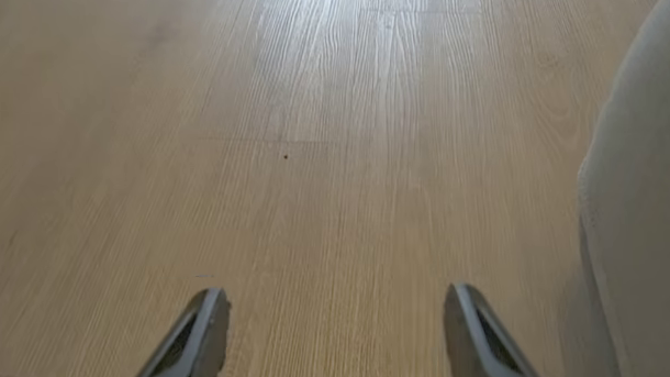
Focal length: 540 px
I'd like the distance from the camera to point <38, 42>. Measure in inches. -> approx. 31.1 in
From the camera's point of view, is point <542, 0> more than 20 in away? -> yes
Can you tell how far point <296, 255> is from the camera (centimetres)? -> approx. 51.5 cm
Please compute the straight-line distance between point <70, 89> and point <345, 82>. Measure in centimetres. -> approx. 35.8 cm
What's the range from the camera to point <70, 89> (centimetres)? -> approx. 70.9 cm
